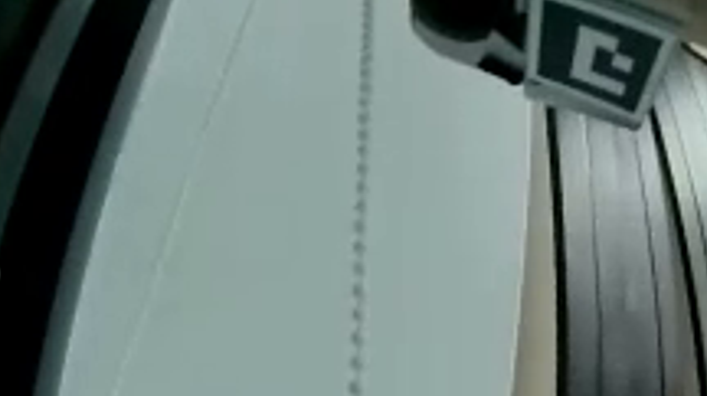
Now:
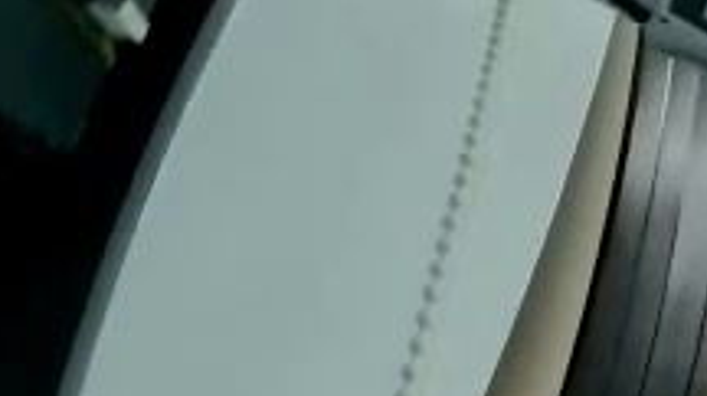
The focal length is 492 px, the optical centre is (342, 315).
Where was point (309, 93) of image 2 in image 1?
[209, 283]
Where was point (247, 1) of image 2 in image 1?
[109, 185]
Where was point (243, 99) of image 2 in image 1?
[135, 309]
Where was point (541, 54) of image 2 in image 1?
[454, 163]
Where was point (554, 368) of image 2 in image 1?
out of view
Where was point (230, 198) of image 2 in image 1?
out of view
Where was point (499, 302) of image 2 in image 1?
out of view
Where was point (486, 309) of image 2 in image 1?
out of view
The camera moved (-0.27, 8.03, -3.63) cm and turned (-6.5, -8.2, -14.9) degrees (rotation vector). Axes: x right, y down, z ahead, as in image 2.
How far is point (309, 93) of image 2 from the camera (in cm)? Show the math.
Same point in image 1: (209, 283)
Lens distortion: too large to triangulate
Depth ≈ 29.1 cm
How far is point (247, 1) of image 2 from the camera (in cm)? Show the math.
Same point in image 1: (109, 185)
Lens distortion: too large to triangulate
Depth ≈ 28.6 cm
